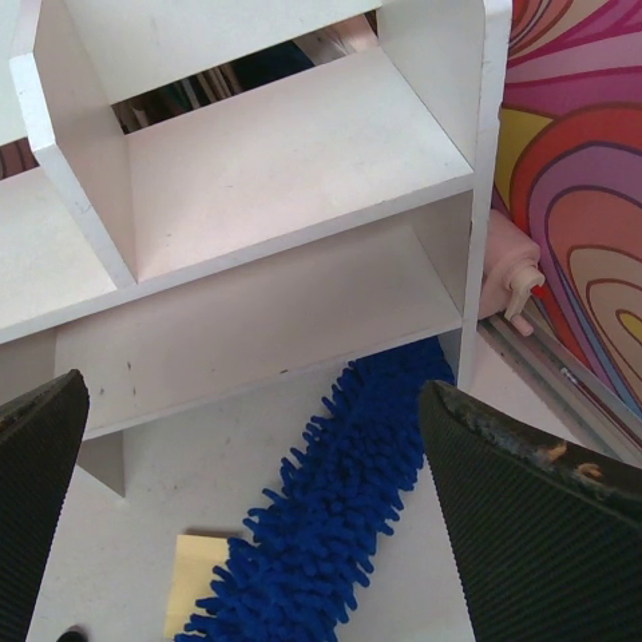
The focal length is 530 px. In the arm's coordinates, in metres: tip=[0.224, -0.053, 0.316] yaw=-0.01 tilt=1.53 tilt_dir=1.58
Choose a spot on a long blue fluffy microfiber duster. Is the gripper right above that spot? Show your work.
Long blue fluffy microfiber duster: pixel (284, 589)
Going straight down, the gripper lands at: (366, 599)
Offset right in the picture ≈ -0.048 m
Offset up in the picture ≈ -0.002 m
Picture right, in the arm's axes = (cos(yaw), sin(yaw)) = (cos(-0.01), sin(-0.01)) = (1.000, -0.010)
Picture up, in the arm's axes = (-sin(yaw), cos(yaw)) = (0.010, 1.000)
Move = offset right · picture right + offset up · picture up = -0.048 · (1.000, -0.010) + (-0.002) · (0.010, 1.000) = (-0.048, -0.002) m
New position = tip + move = (0.224, -0.053) + (-0.048, -0.002) = (0.176, -0.055) m
Length of the move = √((-0.048)² + (-0.002)²) = 0.048 m
Lined up (within 0.02 m)? 0.048 ≥ 0.02, so no
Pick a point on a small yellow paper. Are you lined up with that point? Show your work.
Small yellow paper: pixel (198, 554)
Going straight down, the gripper lands at: (366, 599)
Offset right in the picture ≈ -0.132 m
Offset up in the picture ≈ 0.037 m
Picture right, in the arm's axes = (cos(yaw), sin(yaw)) = (cos(-0.01), sin(-0.01)) = (1.000, -0.010)
Picture up, in the arm's axes = (-sin(yaw), cos(yaw)) = (0.010, 1.000)
Move = offset right · picture right + offset up · picture up = -0.132 · (1.000, -0.010) + 0.037 · (0.010, 1.000) = (-0.132, 0.038) m
New position = tip + move = (0.224, -0.053) + (-0.132, 0.038) = (0.092, -0.015) m
Length of the move = √((-0.132)² + 0.038²) = 0.137 m
Lined up (within 0.02 m)? 0.137 ≥ 0.02, so no
